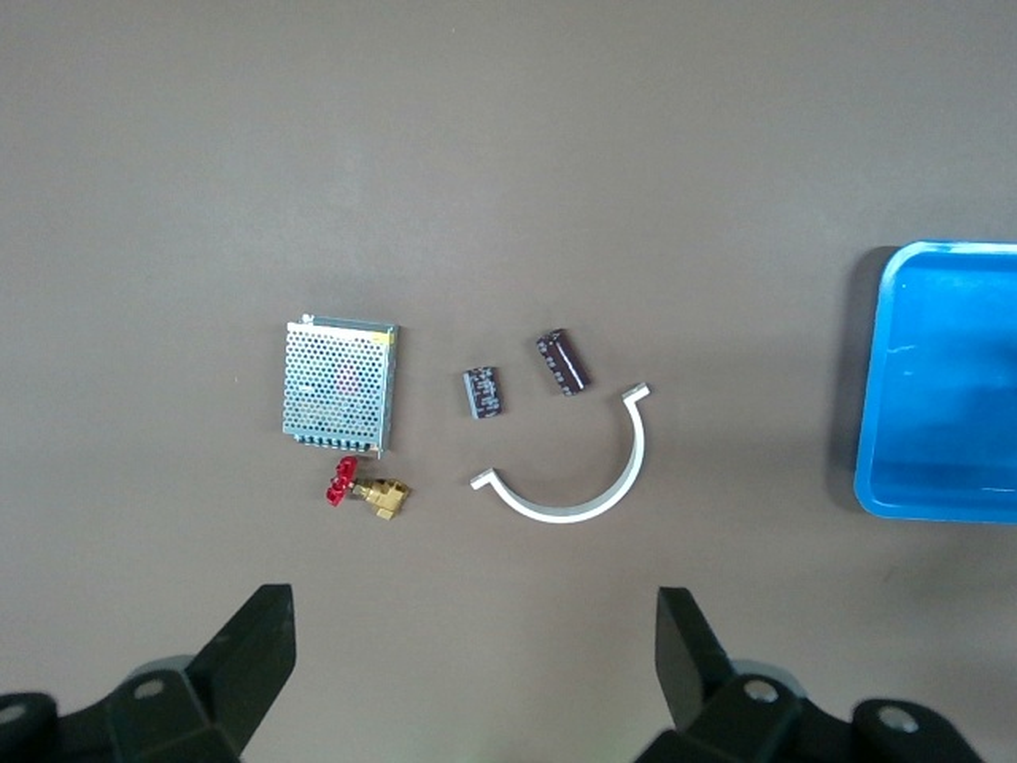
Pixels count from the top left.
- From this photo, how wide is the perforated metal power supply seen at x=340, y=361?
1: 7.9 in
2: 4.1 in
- 2
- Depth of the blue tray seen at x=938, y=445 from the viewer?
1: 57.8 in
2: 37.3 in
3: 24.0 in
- 3
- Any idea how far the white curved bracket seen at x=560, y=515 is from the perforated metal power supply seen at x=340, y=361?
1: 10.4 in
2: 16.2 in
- 1
